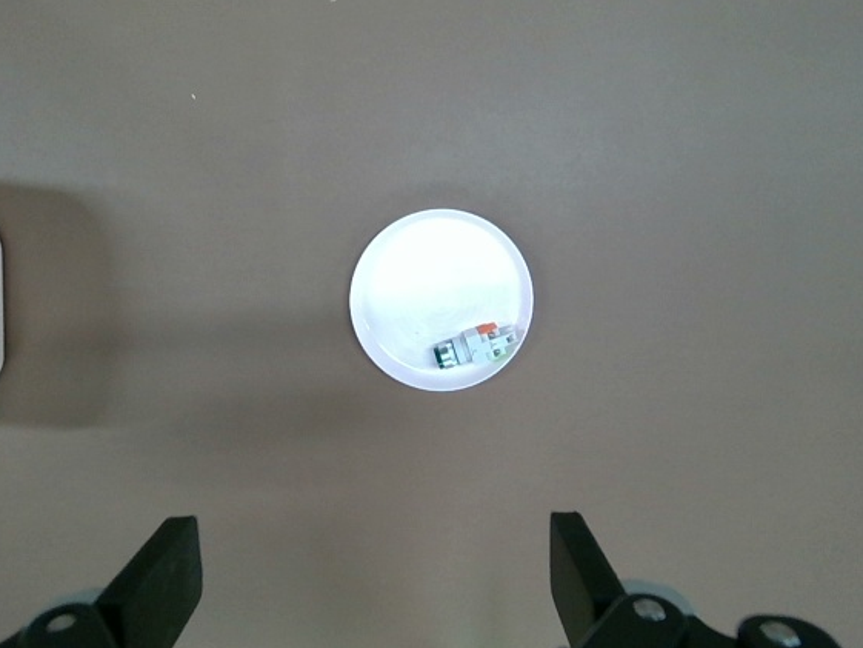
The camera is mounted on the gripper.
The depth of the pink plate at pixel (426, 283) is 24.1 in.
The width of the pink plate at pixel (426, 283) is 7.3 in.
